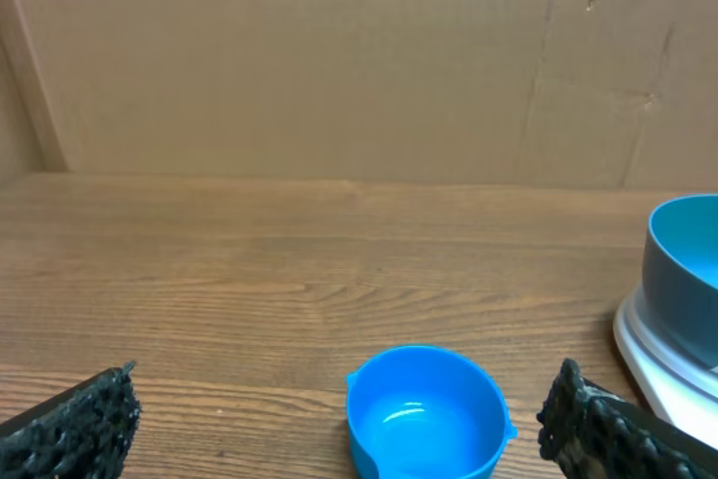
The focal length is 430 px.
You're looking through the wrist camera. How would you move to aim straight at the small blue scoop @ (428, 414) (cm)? Go 5.2cm to the right and 15.0cm down.
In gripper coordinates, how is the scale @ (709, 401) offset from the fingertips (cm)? 22.0cm to the right, 13.1cm down and 12.1cm forward to reach the scale @ (709, 401).
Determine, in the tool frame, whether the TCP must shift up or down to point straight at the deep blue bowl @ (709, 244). For pointing at the deep blue bowl @ (709, 244), the required vertical shift in the tool frame is down.
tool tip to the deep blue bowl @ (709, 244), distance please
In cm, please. The deep blue bowl @ (709, 244) is 36.6cm away.
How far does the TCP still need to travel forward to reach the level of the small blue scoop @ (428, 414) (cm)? Still 12.9cm.
